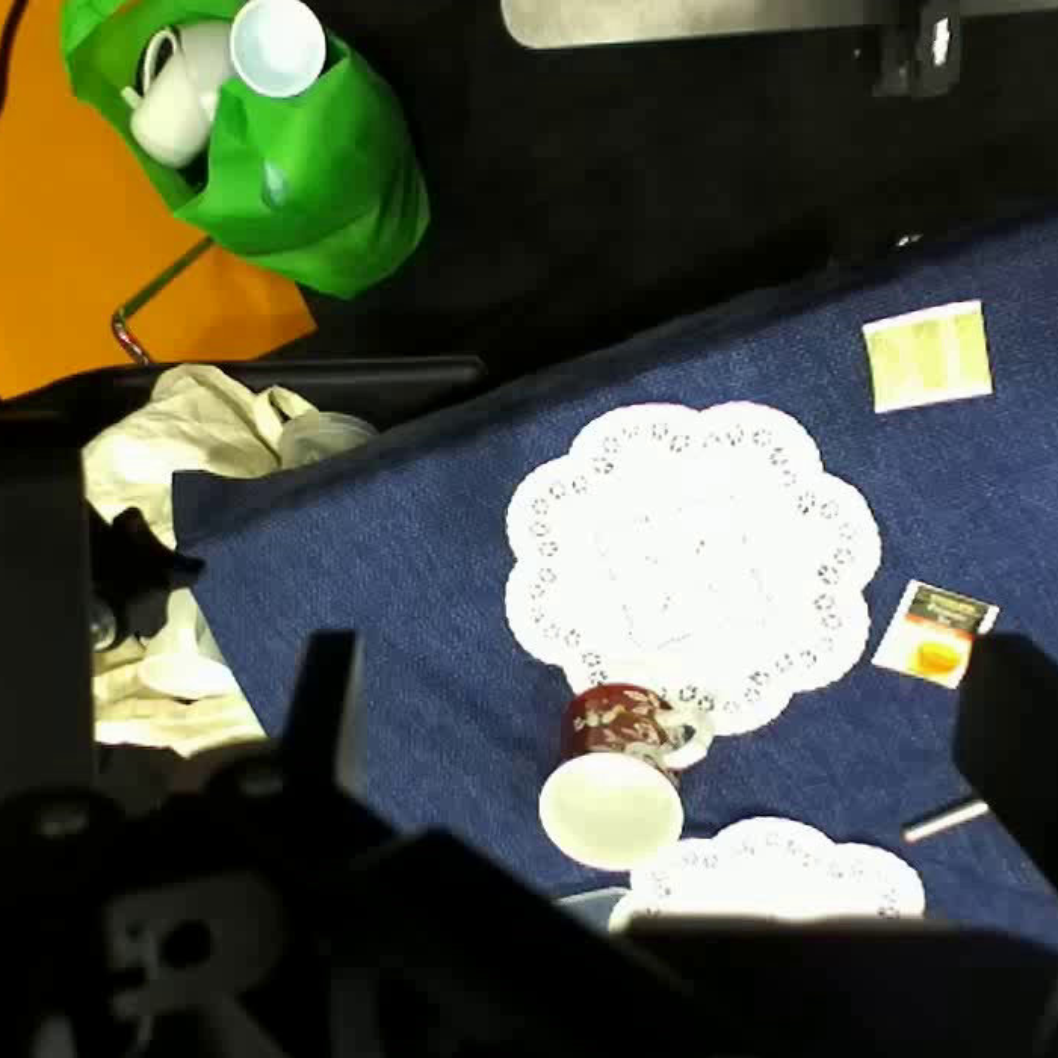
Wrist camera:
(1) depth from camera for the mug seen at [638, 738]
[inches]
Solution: Approx. 29.2 in.
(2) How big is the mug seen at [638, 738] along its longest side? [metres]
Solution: Approx. 0.125 m.
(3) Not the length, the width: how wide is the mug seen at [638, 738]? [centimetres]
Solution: Approx. 7.9 cm.
